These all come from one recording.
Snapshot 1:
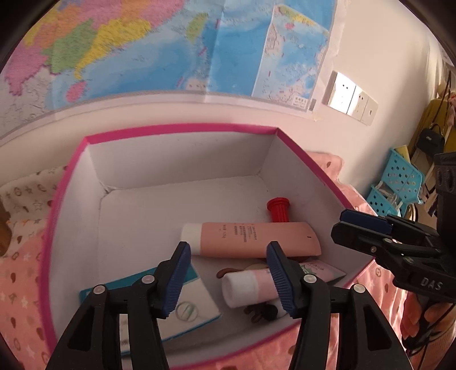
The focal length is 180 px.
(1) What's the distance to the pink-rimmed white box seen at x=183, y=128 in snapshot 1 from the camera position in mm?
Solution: 214 mm
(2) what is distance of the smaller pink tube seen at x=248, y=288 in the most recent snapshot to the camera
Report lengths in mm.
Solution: 141 mm
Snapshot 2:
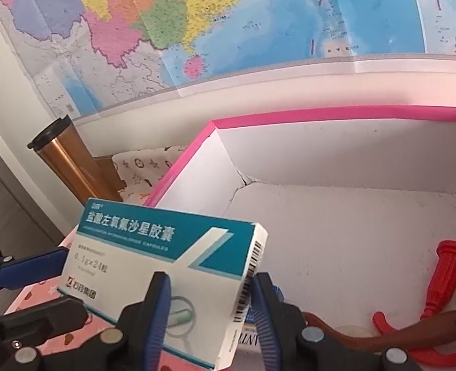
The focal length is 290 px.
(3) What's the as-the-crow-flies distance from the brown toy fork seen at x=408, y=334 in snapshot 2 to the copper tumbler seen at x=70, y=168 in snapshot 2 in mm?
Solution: 499 mm
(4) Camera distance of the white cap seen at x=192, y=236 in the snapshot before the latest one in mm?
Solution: 190 mm
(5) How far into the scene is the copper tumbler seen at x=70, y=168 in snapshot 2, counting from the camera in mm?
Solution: 431 mm
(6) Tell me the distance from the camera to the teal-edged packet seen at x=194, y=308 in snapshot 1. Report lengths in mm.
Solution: 125 mm
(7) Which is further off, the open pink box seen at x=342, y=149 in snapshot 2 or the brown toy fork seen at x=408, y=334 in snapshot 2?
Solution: the open pink box
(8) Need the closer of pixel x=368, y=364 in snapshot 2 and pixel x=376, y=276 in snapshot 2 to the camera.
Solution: pixel x=368, y=364 in snapshot 2
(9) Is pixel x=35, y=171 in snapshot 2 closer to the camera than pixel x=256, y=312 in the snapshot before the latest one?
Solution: no
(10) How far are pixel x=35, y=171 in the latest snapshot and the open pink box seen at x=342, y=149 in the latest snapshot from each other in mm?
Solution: 1307 mm
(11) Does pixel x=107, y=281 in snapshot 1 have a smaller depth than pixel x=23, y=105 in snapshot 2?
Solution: yes
